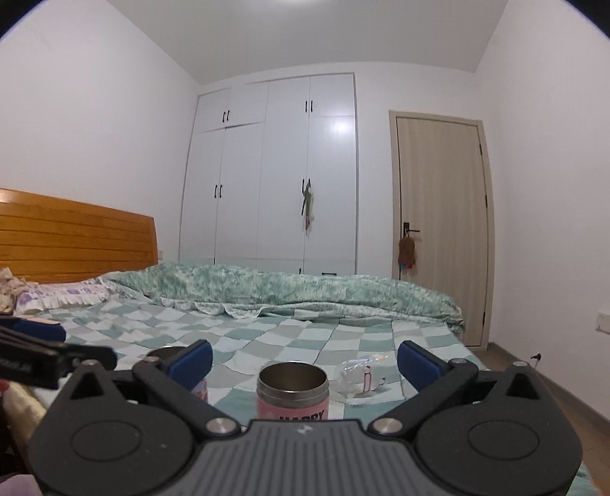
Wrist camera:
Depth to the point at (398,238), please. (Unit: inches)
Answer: 87.4 inches
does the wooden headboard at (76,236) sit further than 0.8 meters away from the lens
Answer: Yes
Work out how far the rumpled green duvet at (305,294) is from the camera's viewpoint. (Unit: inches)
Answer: 45.9 inches
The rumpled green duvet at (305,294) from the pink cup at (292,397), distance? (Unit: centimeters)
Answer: 90.9 centimeters
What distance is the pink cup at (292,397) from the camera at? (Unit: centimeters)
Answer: 25.6 centimeters
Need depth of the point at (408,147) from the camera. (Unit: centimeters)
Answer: 217.7 centimeters
